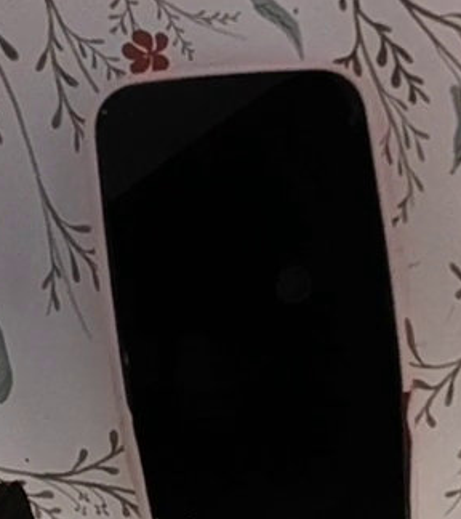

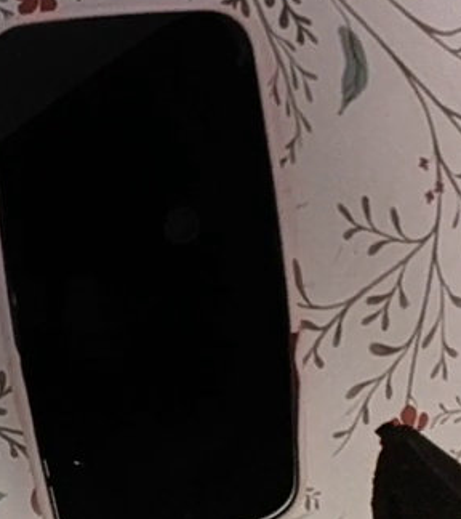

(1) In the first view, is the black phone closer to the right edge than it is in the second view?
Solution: Yes.
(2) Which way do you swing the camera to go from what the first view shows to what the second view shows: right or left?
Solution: Right.
